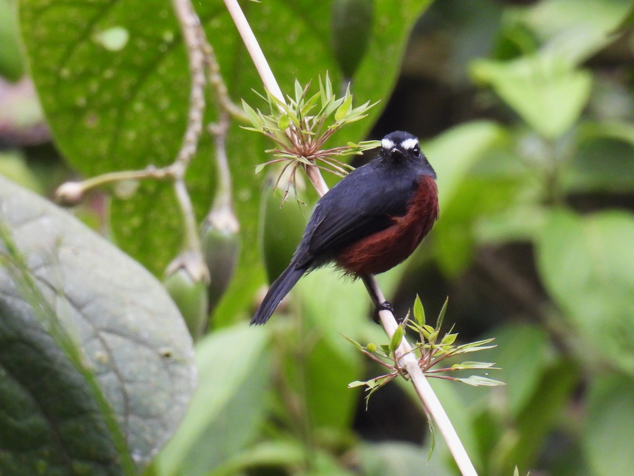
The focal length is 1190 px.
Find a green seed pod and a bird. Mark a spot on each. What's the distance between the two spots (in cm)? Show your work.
Green seed pod: at (221, 249), depth ≈ 58.9 cm
Bird: at (366, 220), depth ≈ 58.8 cm
Difference across the image ≈ 7.4 cm
Depth difference = 58.9 - 58.8 = 0.1 cm
Straight-line distance = √(difference across the image² + depth difference²) = √(7.4² + 0.1²) = 7.4 cm
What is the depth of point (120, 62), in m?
0.726
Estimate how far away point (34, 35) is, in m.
0.700
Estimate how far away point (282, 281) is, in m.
0.566
